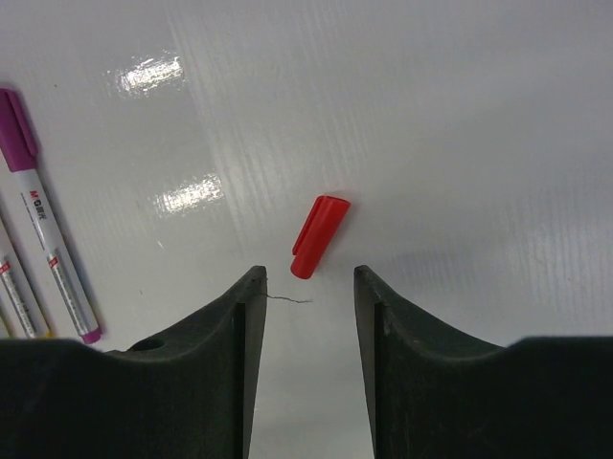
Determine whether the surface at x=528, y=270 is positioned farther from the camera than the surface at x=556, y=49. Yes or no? Yes.
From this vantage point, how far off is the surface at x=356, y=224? 171 millimetres.
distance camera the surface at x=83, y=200 193 millimetres.
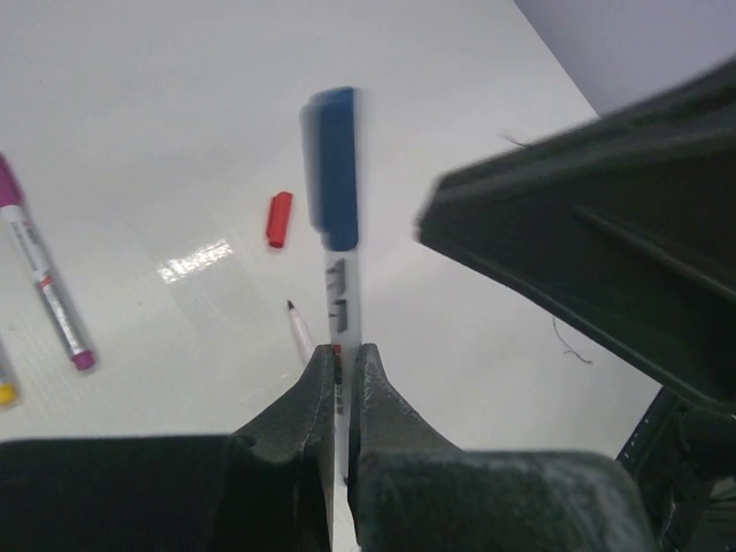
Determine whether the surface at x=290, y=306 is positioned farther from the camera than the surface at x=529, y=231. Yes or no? Yes.
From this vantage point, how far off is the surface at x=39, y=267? 237 millimetres.
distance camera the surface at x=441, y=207 107 millimetres.
